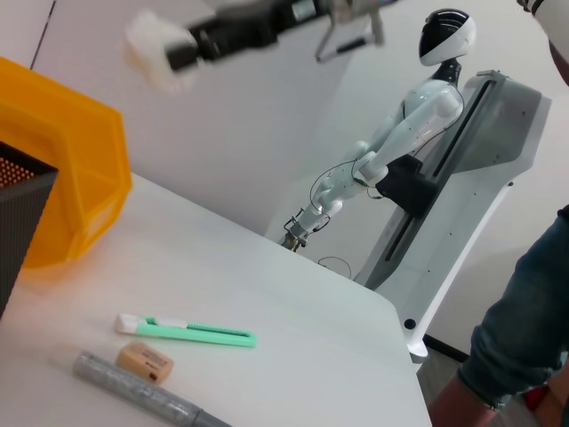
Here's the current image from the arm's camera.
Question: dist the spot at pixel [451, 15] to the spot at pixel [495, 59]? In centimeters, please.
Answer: about 63.5 cm

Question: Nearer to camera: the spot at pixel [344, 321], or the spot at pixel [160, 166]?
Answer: the spot at pixel [344, 321]

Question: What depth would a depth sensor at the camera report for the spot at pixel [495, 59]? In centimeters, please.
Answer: about 241.5 cm

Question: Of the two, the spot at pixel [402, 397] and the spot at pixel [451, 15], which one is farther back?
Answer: the spot at pixel [451, 15]

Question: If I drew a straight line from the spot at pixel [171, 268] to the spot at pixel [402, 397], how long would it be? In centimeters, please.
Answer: about 25.2 cm

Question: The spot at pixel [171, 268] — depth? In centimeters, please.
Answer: about 53.5 cm

